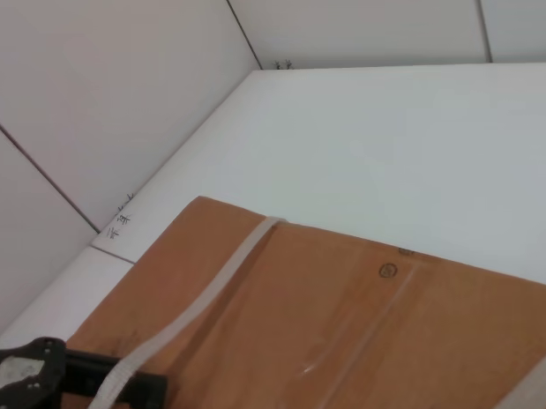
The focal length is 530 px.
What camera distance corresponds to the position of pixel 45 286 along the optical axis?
2.637ft

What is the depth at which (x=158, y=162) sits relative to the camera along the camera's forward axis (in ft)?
2.916

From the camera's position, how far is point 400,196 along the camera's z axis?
56.3cm

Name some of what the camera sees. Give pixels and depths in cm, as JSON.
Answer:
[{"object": "box", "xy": [360, 330], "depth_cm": 38.1}]

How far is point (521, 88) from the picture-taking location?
23.56 inches

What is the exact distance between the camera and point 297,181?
0.668 metres

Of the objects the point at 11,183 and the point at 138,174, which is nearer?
the point at 11,183

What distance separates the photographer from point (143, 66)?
2.742ft

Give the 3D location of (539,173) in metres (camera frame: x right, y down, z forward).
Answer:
(0.247, -0.029, 0.499)

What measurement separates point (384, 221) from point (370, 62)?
0.341 metres

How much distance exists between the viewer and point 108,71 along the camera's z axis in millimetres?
801

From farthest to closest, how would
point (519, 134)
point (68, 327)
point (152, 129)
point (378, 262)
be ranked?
point (152, 129) → point (68, 327) → point (519, 134) → point (378, 262)

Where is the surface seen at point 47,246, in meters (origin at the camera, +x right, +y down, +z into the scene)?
(-0.335, 0.062, 0.802)

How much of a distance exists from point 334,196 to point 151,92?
0.397 m

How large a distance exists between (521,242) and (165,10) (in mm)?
633

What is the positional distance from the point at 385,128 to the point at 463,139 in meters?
0.109

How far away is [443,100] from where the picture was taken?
25.58 inches

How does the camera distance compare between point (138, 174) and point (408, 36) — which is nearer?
point (408, 36)
